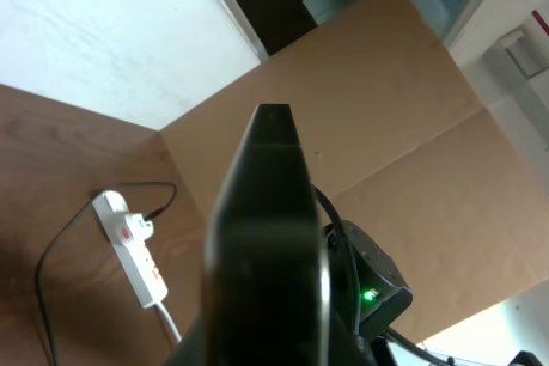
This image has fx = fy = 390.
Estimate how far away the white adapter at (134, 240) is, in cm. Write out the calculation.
Physical size ≈ 20.5 cm
Endpoints: (110, 191), (163, 298)
Size in pixels = √((163 - 110)² + (298 - 191)²) = 119 px
Distance = focal length · physical size / size in pixels = 390 · 20.5 / 119 = 67.2 cm
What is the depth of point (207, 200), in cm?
106.9
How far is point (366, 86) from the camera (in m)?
1.02
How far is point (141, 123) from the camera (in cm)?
102.6
